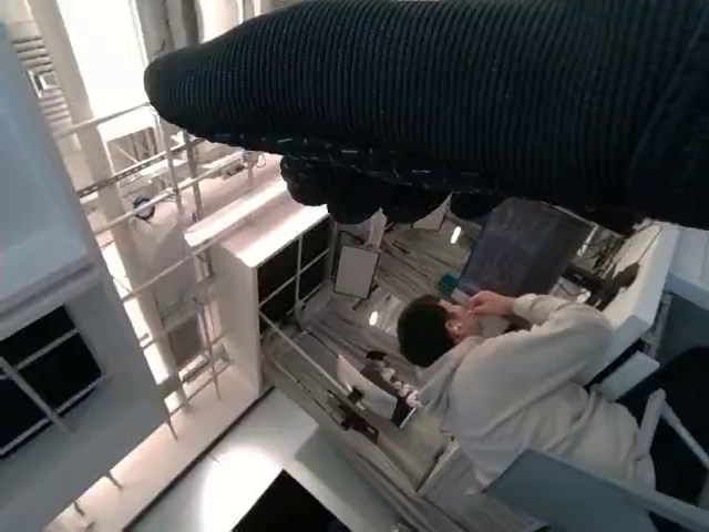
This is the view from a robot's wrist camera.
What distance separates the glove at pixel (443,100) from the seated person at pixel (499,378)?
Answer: About 100.6 centimeters
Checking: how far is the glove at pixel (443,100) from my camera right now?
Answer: About 6.3 centimeters
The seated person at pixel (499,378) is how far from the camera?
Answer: About 98.1 centimeters
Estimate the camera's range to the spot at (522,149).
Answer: About 6.1 centimeters
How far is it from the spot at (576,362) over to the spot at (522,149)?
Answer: About 101.9 centimeters
